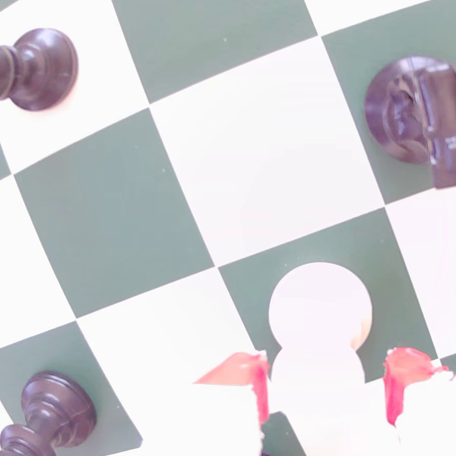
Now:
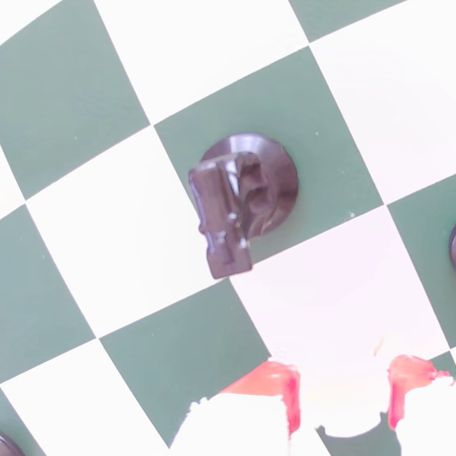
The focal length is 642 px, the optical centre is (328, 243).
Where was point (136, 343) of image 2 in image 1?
[263, 274]
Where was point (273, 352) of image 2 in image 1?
[418, 294]
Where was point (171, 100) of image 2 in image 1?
[343, 14]
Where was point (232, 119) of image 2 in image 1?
[409, 41]
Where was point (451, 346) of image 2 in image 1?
out of view
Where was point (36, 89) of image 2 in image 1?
out of view
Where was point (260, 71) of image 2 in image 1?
out of view
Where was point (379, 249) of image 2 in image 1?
out of view
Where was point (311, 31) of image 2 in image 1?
out of view
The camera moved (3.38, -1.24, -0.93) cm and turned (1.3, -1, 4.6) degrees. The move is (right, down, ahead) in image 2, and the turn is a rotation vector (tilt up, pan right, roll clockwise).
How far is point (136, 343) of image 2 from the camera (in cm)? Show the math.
Same point in image 1: (263, 274)
Lens distortion: too large to triangulate
Depth ≈ 13.9 cm
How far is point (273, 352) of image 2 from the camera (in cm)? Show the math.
Same point in image 1: (418, 294)
Lens distortion: small
Without the rotation = (418, 294) rotated by (-1.3, 1, -4.6) degrees = (434, 301)
Shift in x = 434 - 273 = 161 px
Pixels from centre = 434 - 328 = 106 px
Depth = (focal length × move right - pixels from centre × move ahead) / shift = (642 × 3.38 - 106 × (-0.93)) / 161 = (2169.96 - (-98.58)) / 161 = 2268.54 / 161 = 14.1 cm
